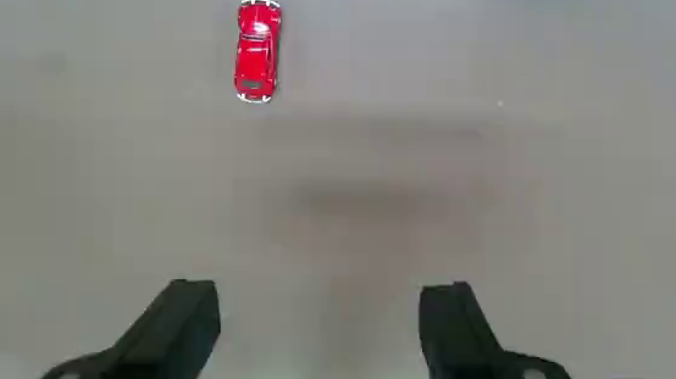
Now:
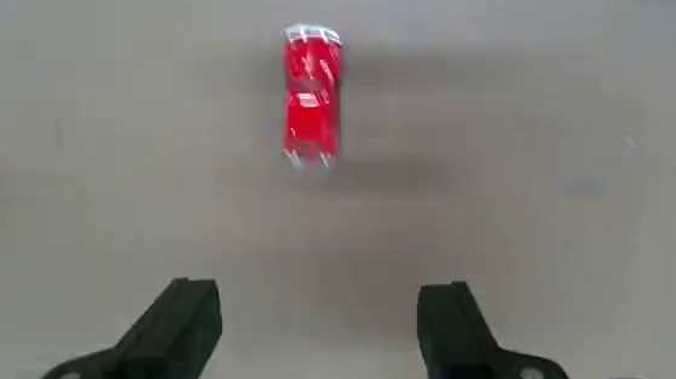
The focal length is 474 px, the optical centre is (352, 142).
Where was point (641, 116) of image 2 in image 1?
[501, 78]
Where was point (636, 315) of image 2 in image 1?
[504, 239]
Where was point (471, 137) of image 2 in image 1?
[377, 87]
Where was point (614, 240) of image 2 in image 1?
[485, 176]
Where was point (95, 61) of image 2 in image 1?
[95, 14]
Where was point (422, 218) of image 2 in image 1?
[339, 151]
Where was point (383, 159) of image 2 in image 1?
[311, 101]
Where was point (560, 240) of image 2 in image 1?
[445, 174]
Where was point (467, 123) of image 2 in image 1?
[374, 77]
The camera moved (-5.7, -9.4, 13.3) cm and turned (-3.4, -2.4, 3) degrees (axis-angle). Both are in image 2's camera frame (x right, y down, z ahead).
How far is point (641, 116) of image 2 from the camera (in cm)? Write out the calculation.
In image 1: (501, 78)
Lens distortion: small
With the camera's turn undone = (501, 78) rotated by (3.4, 2.4, -3) degrees = (520, 40)
Parallax in x = 520 - 641 = -121 px
Pixels from centre = 520 - 352 = 168 px
Depth = (focal length * move right - pixels from centre * move ahead) / parallax = (474 * (-5.7) - 168 * 13.3) / (-121) = (-2701.8 - 2234.4) / (-121) = -4936.2 / (-121) = 40.8 cm
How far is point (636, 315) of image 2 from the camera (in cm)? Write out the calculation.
In image 1: (504, 239)
Lens distortion: small
With the camera's turn undone = (504, 239) rotated by (3.4, 2.4, -3) degrees = (529, 203)
Parallax in y = 203 - 315 = -112 px
Pixels from centre = 203 - 142 = 61 px
Depth = (focal length * move down - pixels from centre * move ahead) / parallax = (474 * (-9.4) - 61 * 13.3) / (-112) = (-4455.6 - 811.3) / (-112) = -5266.9 / (-112) = 47.0 cm
